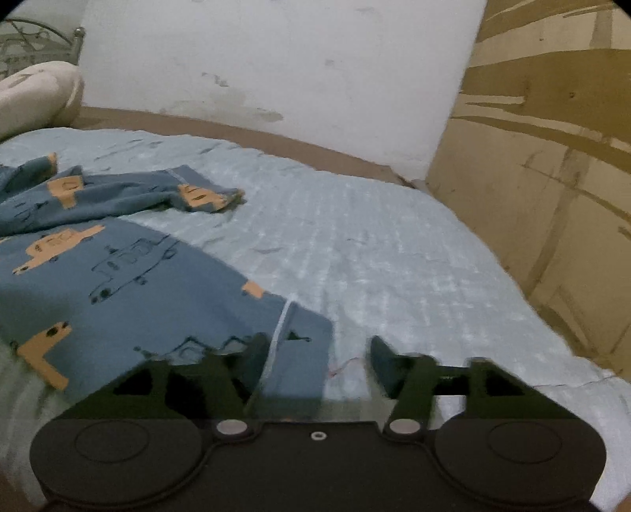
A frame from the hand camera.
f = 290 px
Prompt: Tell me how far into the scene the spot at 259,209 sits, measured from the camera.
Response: Somewhere near 34.0 centimetres.

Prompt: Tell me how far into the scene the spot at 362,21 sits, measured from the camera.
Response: Somewhere near 98.6 centimetres.

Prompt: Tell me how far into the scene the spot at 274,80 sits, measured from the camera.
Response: Somewhere near 117.4 centimetres.

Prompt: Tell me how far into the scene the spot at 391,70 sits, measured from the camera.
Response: Somewhere near 109.8 centimetres.

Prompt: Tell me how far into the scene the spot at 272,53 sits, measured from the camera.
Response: Somewhere near 110.5 centimetres.

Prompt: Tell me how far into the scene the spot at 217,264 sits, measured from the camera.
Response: Somewhere near 20.2 centimetres.

